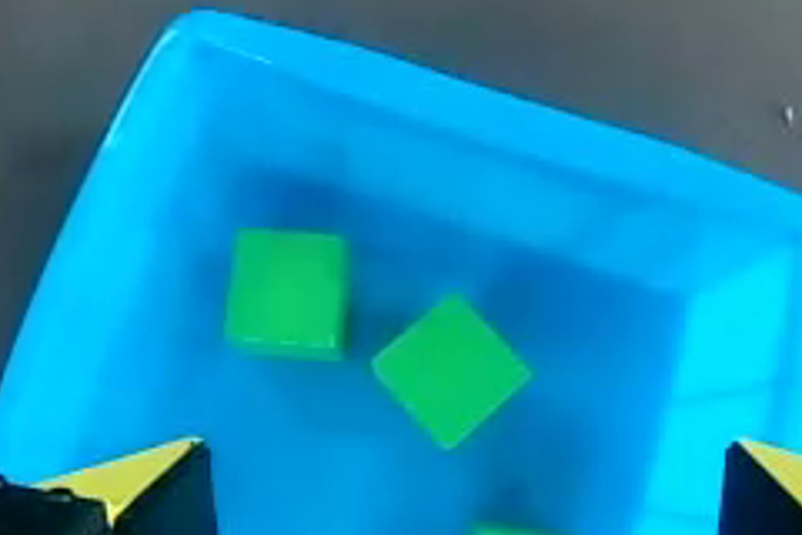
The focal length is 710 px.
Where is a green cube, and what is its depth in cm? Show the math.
Position in the image: (452, 369)
Opposite edges: (412, 327), (490, 414)
Apparent size = √((490 − 412)² + (414 − 327)²) = 117 px
Physical size ≈ 2.8 cm
Distance = focal length × physical size / apparent size = 710 × 2.8 / 117 = 17.0 cm
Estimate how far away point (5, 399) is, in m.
0.12
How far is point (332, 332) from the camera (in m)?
0.17
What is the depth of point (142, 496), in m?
0.08
